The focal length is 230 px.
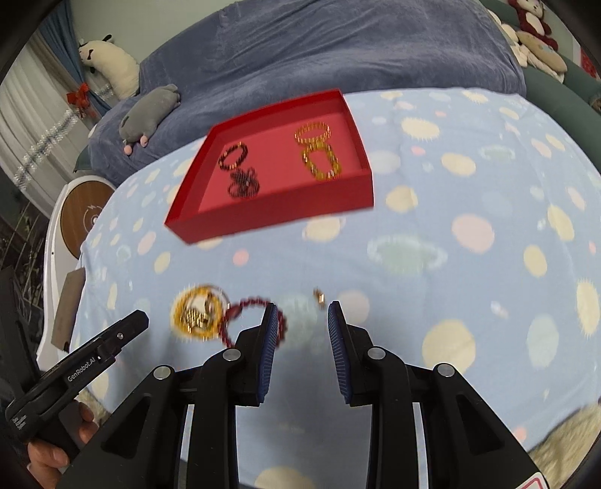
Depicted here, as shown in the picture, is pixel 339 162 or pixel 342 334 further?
pixel 339 162

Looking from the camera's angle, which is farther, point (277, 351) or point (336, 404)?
point (277, 351)

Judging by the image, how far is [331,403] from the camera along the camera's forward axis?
5.84 inches

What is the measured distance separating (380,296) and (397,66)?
88.0 centimetres

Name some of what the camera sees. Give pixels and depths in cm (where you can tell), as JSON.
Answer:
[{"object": "small ring", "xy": [319, 296]}, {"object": "red bead bracelet", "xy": [249, 312]}, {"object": "red tray", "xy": [271, 214], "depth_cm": 23.6}]

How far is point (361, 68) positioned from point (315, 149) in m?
0.643

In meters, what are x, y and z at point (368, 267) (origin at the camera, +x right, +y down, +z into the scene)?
(0.058, 0.012, 0.197)

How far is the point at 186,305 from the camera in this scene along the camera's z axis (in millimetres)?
233

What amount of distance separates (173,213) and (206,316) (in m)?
0.139

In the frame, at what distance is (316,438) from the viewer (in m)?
0.135

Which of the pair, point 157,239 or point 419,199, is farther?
point 157,239

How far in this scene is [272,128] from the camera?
37.6 cm

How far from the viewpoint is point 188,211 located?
28.9cm

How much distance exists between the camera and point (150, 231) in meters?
0.339

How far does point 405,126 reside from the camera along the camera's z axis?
28.8 cm

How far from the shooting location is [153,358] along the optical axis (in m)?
0.210

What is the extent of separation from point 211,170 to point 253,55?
0.996 metres

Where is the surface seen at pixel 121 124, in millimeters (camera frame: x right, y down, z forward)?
(-919, -659, 784)
